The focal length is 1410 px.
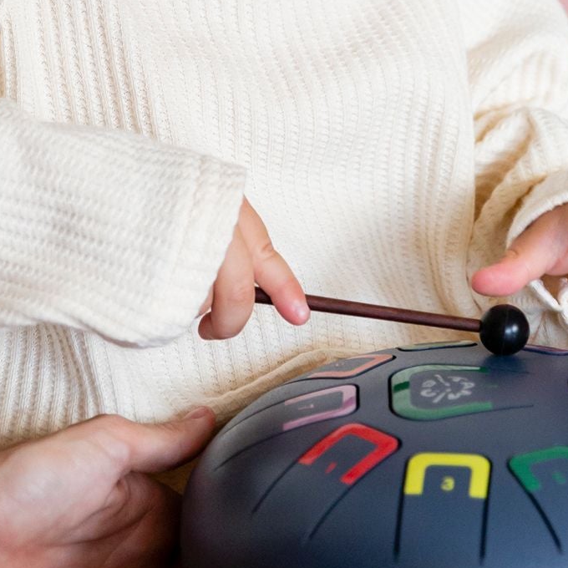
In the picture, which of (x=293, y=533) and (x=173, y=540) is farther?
(x=173, y=540)

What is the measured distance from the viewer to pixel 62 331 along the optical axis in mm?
892

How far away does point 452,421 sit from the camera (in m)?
0.73

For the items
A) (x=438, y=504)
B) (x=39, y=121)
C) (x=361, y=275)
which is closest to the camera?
(x=438, y=504)

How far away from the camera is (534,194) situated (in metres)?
0.93

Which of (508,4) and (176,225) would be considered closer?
(176,225)

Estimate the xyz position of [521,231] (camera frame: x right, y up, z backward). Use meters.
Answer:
(0.16, 0.03, -0.93)

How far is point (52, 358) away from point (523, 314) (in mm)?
297

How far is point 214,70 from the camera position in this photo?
3.06 feet

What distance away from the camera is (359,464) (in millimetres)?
709

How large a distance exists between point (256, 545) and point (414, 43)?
0.41m

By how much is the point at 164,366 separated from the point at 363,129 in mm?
209

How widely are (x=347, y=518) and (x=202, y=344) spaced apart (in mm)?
269

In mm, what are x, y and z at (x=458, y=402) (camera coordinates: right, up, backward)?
(91, -61, -751)

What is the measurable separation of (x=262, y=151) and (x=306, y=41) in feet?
0.29

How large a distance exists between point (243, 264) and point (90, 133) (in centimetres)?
12

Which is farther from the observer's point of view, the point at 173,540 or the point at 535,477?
the point at 173,540

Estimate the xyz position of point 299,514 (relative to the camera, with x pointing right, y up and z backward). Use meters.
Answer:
(0.01, -0.11, -0.70)

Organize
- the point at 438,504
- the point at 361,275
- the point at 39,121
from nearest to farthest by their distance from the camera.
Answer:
1. the point at 438,504
2. the point at 39,121
3. the point at 361,275

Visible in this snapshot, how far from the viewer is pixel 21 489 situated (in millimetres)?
824

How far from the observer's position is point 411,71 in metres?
0.96

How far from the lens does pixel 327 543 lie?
0.68 meters

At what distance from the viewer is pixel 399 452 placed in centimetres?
71
